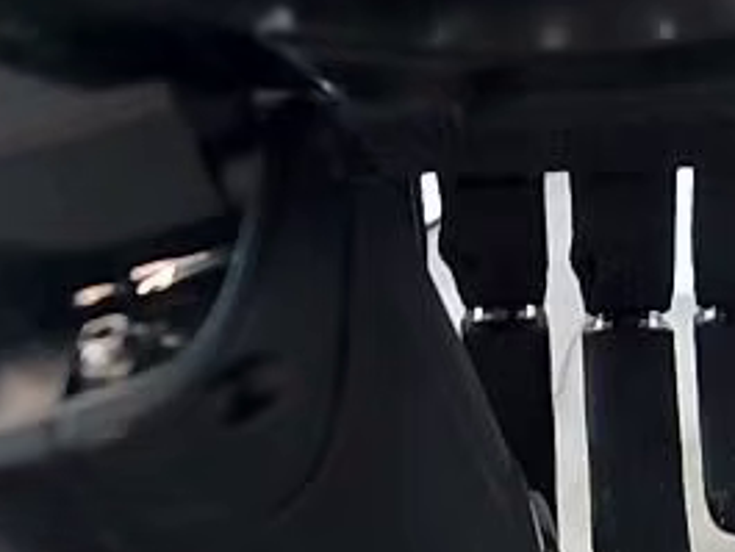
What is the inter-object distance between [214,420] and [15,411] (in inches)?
0.49

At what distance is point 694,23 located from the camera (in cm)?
4.8

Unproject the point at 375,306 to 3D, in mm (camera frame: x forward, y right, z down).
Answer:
(66, 1, 2)

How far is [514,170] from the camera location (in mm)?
67

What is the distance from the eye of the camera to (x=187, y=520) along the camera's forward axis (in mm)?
66

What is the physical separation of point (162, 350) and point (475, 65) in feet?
0.094

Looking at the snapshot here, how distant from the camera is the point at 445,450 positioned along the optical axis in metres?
0.071

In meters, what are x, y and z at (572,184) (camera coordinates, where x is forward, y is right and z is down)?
(0.122, 0.031, -0.014)

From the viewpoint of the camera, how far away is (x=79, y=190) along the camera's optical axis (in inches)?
2.35

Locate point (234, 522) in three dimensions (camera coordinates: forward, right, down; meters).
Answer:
(0.066, -0.009, 0.018)

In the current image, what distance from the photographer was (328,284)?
0.063 metres

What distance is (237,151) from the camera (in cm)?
6.0

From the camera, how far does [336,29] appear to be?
0.051 metres

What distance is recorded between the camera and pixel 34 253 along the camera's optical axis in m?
0.063

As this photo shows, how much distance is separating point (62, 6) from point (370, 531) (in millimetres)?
42
